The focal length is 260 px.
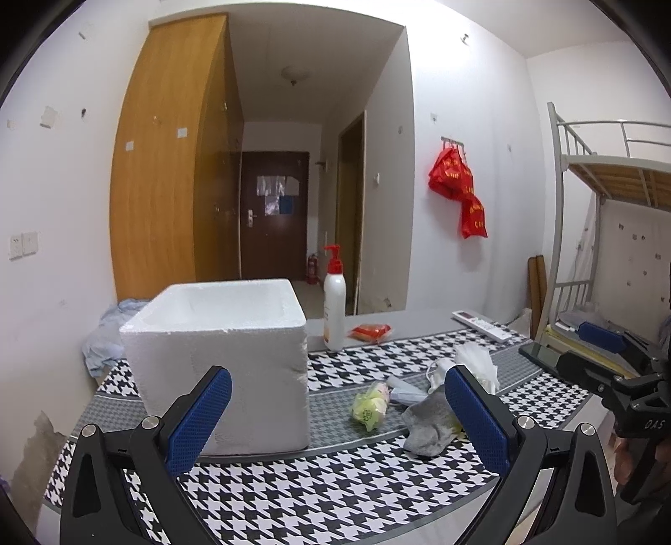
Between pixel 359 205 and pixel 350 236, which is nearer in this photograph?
pixel 359 205

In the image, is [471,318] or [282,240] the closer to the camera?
[471,318]

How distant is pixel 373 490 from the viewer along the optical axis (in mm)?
202

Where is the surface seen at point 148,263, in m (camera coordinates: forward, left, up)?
(1.202, 1.096, 0.166)

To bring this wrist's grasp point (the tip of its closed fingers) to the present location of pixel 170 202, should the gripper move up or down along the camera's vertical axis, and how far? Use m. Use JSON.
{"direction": "up", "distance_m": 0.528}

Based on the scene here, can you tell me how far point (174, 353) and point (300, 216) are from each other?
152.20 inches

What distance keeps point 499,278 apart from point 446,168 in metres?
1.04

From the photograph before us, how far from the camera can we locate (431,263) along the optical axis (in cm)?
157.8

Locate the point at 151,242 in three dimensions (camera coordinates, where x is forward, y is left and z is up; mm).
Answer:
(1178, 1061, 283)

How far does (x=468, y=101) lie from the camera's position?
1.33m

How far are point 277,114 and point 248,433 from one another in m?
3.97

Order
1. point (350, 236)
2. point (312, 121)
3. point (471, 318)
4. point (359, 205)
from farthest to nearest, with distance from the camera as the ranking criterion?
point (312, 121), point (350, 236), point (359, 205), point (471, 318)

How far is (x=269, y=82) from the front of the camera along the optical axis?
2.07 metres

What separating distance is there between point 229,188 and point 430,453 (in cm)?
292.8

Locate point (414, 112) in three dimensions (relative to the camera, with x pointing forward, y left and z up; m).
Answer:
(1.274, -0.480, 1.115)

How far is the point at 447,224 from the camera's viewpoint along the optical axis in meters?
1.53

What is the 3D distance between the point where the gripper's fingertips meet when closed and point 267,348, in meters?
0.11

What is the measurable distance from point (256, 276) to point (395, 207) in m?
2.79

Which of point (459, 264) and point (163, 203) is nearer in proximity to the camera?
point (163, 203)

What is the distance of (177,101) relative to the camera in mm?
972

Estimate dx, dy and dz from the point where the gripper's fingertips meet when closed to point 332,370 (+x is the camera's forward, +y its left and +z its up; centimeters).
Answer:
(29.7, 0.8, -10.1)

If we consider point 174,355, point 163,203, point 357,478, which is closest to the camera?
point 174,355

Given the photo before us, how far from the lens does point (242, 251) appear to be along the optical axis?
146.51 inches

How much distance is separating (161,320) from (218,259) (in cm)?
198.8

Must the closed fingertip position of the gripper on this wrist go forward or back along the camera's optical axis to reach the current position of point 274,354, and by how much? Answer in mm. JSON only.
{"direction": "forward", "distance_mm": 89}

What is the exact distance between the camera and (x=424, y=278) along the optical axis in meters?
1.59

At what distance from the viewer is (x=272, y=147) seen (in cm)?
341.7
